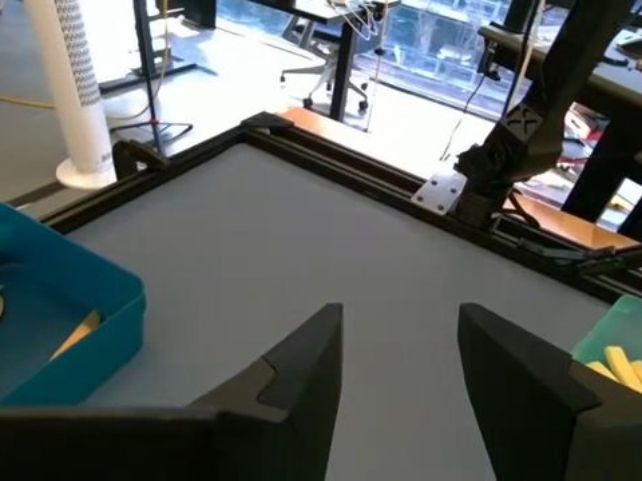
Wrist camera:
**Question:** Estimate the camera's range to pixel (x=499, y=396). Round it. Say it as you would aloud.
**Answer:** eight centimetres

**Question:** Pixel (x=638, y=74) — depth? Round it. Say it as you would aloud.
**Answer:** eighty centimetres

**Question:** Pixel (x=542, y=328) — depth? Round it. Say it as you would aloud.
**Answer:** forty-six centimetres

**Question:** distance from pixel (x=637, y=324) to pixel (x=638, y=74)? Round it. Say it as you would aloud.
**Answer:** sixty-four centimetres

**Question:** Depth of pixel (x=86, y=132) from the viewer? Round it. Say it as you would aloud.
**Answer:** one hundred ninety-five centimetres

